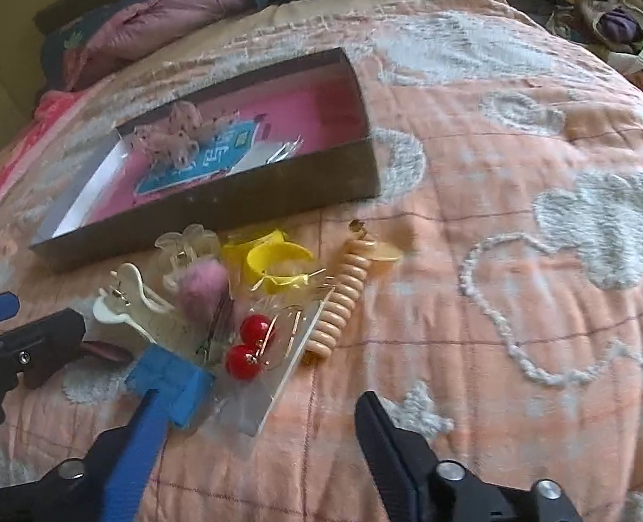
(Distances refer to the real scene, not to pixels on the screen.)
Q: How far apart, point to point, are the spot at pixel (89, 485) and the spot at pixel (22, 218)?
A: About 20.9 inches
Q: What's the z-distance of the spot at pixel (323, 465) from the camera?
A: About 5.4 inches
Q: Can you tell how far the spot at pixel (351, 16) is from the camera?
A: About 23.4 inches
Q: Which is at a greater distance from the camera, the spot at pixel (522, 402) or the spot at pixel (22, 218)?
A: The spot at pixel (22, 218)
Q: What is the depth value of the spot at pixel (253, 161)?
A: About 10.4 inches
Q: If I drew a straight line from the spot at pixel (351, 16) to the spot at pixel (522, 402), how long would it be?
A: About 27.8 inches
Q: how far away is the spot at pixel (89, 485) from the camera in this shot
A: About 2.2 inches
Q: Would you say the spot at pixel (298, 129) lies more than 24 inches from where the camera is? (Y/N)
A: N
